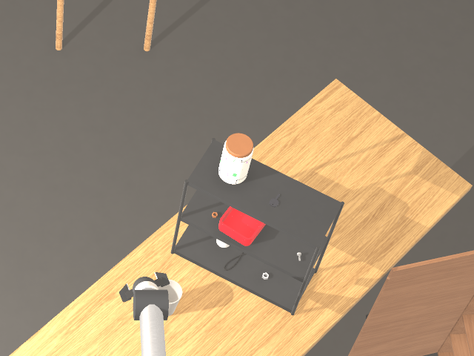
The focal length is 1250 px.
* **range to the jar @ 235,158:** 3.62 m.
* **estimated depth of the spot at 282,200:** 3.72 m.
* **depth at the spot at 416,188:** 4.34 m.
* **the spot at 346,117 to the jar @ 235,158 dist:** 0.95 m.
